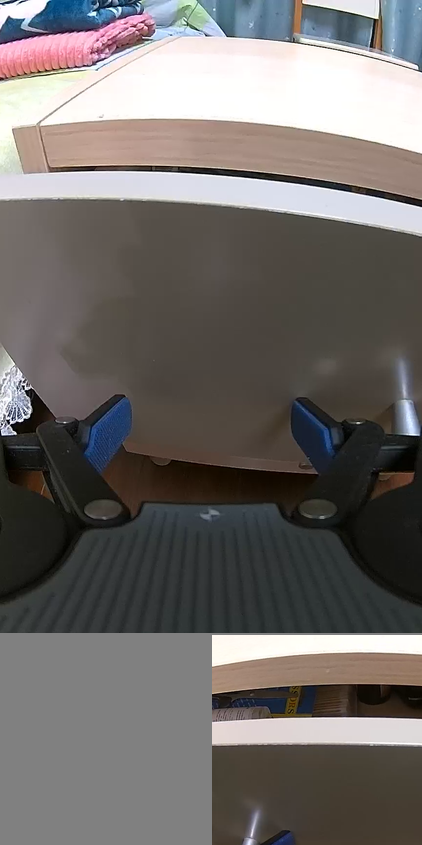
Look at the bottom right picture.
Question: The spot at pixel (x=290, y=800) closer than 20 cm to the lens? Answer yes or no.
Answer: yes

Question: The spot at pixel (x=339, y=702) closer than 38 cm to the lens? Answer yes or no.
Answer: yes

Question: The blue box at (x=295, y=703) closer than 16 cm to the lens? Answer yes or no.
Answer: no

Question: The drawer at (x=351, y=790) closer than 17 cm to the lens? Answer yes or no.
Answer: yes

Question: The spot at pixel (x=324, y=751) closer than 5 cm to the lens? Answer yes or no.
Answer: no

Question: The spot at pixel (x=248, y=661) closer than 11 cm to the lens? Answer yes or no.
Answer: no

